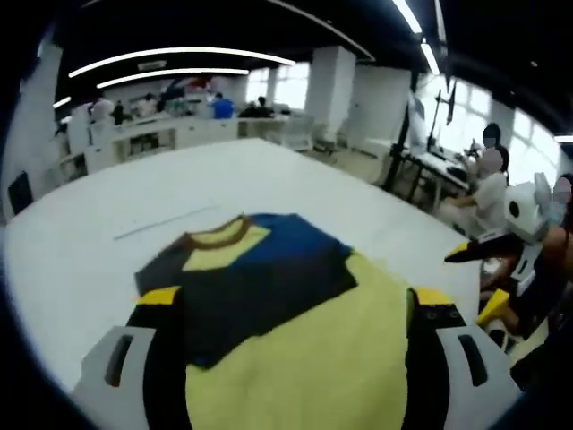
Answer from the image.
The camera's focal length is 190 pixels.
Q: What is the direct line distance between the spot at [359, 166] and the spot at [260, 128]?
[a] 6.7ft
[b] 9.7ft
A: a
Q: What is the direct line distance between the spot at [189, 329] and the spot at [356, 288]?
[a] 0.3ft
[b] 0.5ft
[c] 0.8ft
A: c
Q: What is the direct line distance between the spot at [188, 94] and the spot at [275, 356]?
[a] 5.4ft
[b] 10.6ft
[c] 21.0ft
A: c
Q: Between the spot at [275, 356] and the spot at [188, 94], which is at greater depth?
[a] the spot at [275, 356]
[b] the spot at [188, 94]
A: b
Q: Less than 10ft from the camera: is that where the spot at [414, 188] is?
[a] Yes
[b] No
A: a
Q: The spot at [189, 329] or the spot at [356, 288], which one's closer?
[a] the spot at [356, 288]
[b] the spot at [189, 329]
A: b
